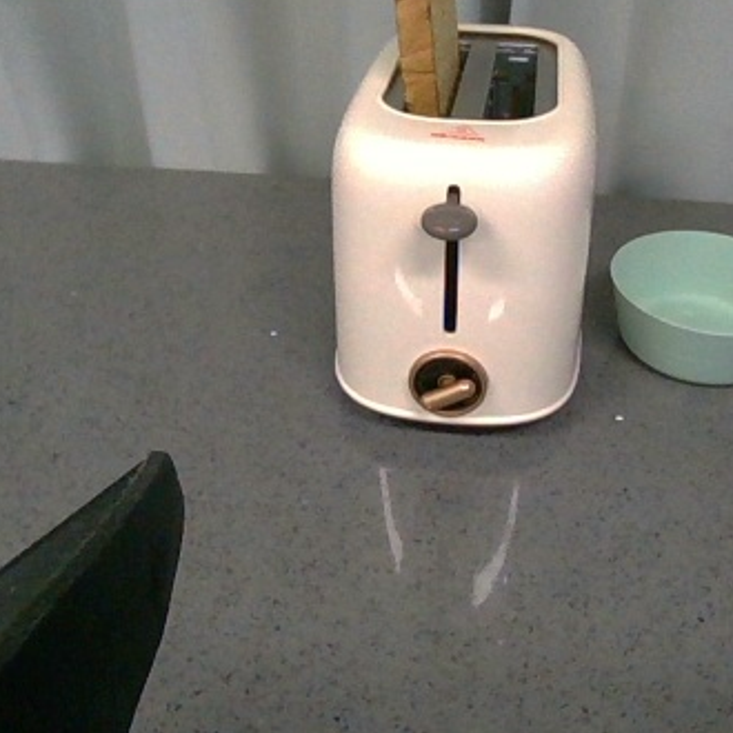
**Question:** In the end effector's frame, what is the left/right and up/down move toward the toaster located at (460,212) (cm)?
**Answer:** left by 0.3, down by 8.8

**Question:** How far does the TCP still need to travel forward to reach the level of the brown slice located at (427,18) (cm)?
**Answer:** 36.8

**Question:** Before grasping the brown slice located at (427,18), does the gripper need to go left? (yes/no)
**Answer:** Yes

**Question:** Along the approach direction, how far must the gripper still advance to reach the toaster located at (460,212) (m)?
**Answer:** 0.273

